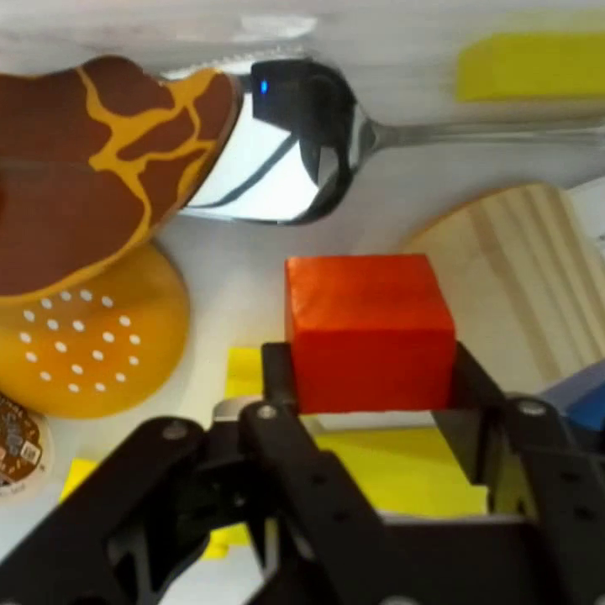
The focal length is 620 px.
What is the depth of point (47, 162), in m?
0.168
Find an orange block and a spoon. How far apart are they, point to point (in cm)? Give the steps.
Orange block: at (371, 336), depth ≈ 15.0 cm
Spoon: at (552, 134), depth ≈ 18.7 cm
Difference across the image ≈ 8.6 cm
Depth difference = 18.7 − 15.0 = 3.7 cm
Distance = √(difference across the image² + depth difference²) = √(8.6² + 3.7²) = 9.4 cm
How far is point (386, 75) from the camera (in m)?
0.179
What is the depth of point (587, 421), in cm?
20.9
